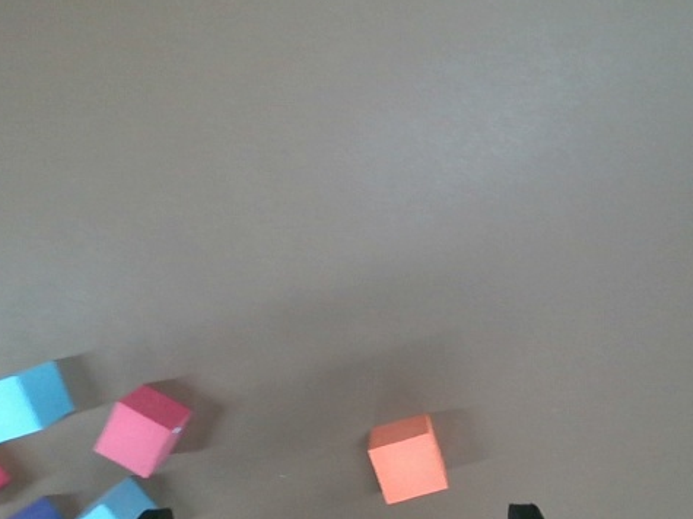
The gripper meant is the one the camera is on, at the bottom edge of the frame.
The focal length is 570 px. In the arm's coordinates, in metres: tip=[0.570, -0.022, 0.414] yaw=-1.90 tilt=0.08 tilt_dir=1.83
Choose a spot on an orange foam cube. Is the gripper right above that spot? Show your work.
Orange foam cube: pixel (409, 459)
Where the gripper would land: (394, 303)
Error right in the image ≈ 0.016 m
Error up in the image ≈ -0.145 m
Image right, in the arm's axes = (cos(yaw), sin(yaw)) = (cos(-1.90), sin(-1.90)) = (-0.323, -0.946)
Image up, in the arm's axes = (-sin(yaw), cos(yaw)) = (0.946, -0.323)
Move = error right × image right + error up × image up = 0.016 × (-0.323, -0.946) + (-0.145) × (0.946, -0.323) = (-0.142, 0.032) m
Target = tip + move = (0.570, -0.022) + (-0.142, 0.032) = (0.428, 0.010) m
Length of the move = √((-0.142)² + 0.032²) = 0.146 m
Lined up (within 0.02 m)? 0.146 ≥ 0.02, so no
